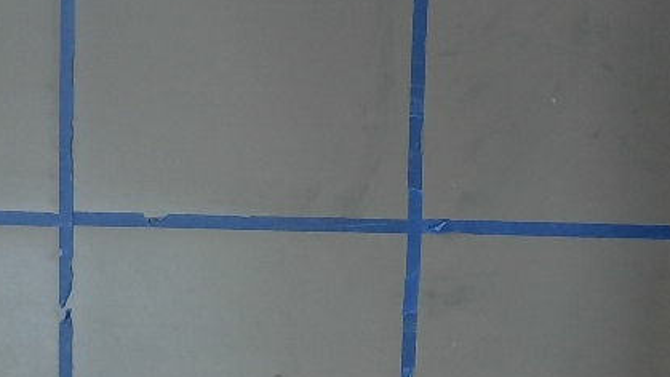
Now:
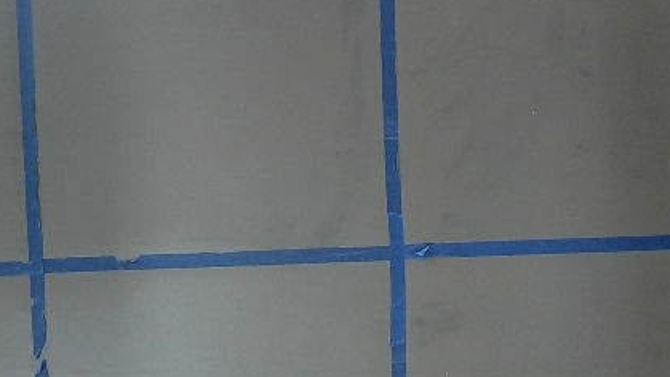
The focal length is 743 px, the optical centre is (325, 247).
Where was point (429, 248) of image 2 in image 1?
[445, 224]
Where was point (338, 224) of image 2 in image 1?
[360, 195]
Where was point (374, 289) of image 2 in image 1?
[391, 260]
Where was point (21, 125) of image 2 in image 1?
[59, 80]
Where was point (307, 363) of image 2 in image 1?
[322, 327]
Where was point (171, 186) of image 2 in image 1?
[202, 148]
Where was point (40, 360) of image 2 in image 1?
[65, 308]
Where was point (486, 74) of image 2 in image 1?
[511, 60]
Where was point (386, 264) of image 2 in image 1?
[403, 237]
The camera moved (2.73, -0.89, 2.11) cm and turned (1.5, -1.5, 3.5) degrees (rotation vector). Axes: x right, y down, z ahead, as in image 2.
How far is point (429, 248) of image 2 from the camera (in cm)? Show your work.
In image 1: (445, 224)
Lens distortion: small
Without the rotation = (445, 224) rotated by (-1.5, 1.5, -3.5) degrees = (464, 235)
Shift in x = 464 - 429 = 35 px
Pixels from centre = 464 - 325 = 139 px
Depth = (focal length * move right - pixels from centre * move ahead) / shift = (743 * 2.73 - 139 * 2.11) / 35 = (2028.39 - 293.29) / 35 = 1735.1 / 35 = 49.6 cm
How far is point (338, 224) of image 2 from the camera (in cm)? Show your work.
In image 1: (360, 195)
Lens distortion: small
Without the rotation = (360, 195) rotated by (-1.5, 1.5, -3.5) degrees = (377, 212)
Shift in x = 377 - 338 = 39 px
Pixels from centre = 377 - 325 = 52 px
Depth = (focal length * move right - pixels from centre * move ahead) / shift = (743 * 2.73 - 52 * 2.11) / 39 = (2028.39 - 109.72) / 39 = 1918.67 / 39 = 49.2 cm
